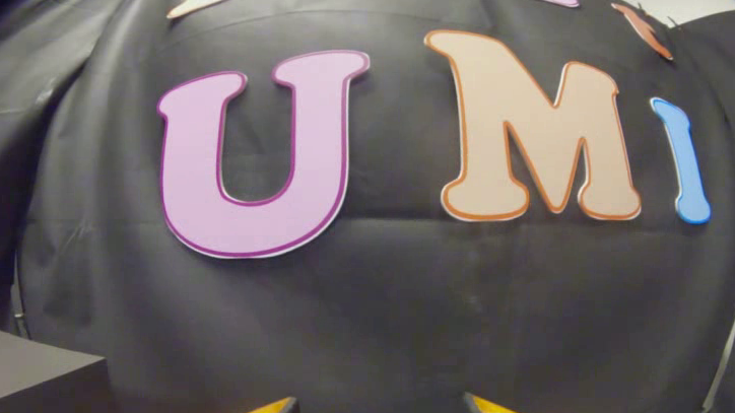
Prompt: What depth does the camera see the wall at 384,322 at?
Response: About 340 mm.

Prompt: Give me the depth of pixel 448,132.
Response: About 370 mm.

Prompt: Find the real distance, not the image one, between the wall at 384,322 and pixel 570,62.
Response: About 500 mm.

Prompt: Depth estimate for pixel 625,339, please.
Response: About 321 mm.

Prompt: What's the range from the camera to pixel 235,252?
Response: About 360 mm.

